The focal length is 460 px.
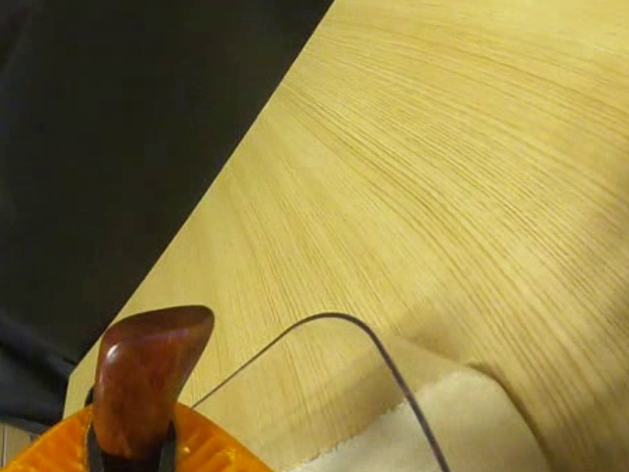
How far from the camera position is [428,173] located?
300 mm

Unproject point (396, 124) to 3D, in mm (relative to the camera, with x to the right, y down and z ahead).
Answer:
(70, -96, 345)

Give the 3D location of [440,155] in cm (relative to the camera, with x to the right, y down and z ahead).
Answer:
(9.0, -5.9, 29.8)

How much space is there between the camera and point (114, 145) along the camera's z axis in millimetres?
456

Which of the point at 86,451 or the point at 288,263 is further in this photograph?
the point at 288,263

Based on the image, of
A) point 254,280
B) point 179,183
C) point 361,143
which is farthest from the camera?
point 179,183

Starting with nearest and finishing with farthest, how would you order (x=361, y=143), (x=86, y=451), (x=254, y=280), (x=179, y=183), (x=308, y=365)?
(x=86, y=451)
(x=308, y=365)
(x=361, y=143)
(x=254, y=280)
(x=179, y=183)

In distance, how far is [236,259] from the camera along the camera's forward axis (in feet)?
1.491

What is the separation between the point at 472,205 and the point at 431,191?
3.7 cm

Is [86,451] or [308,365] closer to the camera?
[86,451]

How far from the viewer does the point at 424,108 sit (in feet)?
1.066

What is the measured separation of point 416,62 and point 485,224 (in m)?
0.179

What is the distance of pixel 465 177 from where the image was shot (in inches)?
10.77

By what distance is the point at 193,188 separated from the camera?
0.549 m

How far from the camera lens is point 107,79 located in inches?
15.79

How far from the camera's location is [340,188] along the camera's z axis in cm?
37.1

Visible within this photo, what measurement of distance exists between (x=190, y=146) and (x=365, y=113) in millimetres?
230

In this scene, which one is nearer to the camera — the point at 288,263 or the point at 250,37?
the point at 288,263

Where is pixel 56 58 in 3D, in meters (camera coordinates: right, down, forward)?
(-0.243, -0.207, 0.359)

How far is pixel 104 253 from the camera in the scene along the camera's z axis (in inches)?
21.52

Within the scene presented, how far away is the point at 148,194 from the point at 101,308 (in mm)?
233

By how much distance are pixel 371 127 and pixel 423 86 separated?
6.1 centimetres

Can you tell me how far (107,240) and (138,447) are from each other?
1.620 ft
